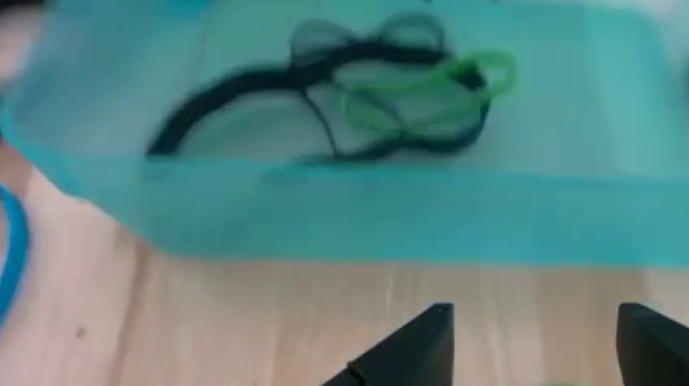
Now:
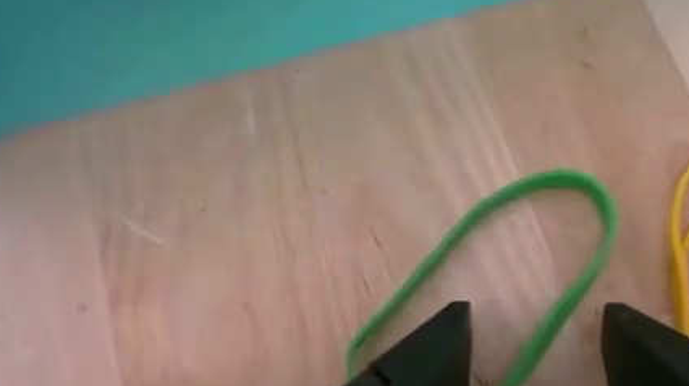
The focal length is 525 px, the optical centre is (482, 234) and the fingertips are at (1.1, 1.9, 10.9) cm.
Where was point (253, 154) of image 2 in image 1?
[385, 317]
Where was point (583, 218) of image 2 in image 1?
out of view
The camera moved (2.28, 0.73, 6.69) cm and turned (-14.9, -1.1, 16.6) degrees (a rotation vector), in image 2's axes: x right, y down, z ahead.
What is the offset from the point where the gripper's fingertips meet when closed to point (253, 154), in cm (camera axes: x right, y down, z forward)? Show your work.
Same point in image 1: (385, 317)
Lens distortion: small
Without the rotation = (385, 317) rotated by (14.9, 1.1, -16.6) degrees = (404, 204)
Shift in x = 404 - 253 = 151 px
Pixels from centre = 404 - 482 = -78 px
Depth = (focal length * move right - pixels from centre * move ahead) / shift = (525 * 2.28 - (-78) * 6.69) / 151 = (1197 - (-521.82)) / 151 = 1718.82 / 151 = 11.4 cm
Right of the camera = (x - centre x) * depth / focal length = (253 - 482) * 11.4 / 525 = -5.0 cm
Down from the camera = (y - centre y) * depth / focal length = (154 - 234) * 11.4 / 525 = -1.7 cm
From the fingertips = (right, down, depth) - fingertips = (-5.0, -1.7, 11.4) - (1.1, 1.9, 10.9) = (-6.1, -3.6, 0.5) cm
Between the fingers? no
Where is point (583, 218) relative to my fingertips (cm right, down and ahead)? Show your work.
Same point in image 1: out of view, so can't triangulate
Depth: about 11.1 cm
Right of the camera = (x - centre x) * depth / focal length = (583 - 482) * 11.1 / 525 = 2.1 cm
Down from the camera = (y - centre y) * depth / focal length = (218 - 234) * 11.1 / 525 = -0.3 cm
From the fingertips = (right, down, depth) - fingertips = (2.1, -0.3, 11.1) - (1.1, 1.9, 10.9) = (1.0, -2.2, 0.2) cm
Between the fingers? no
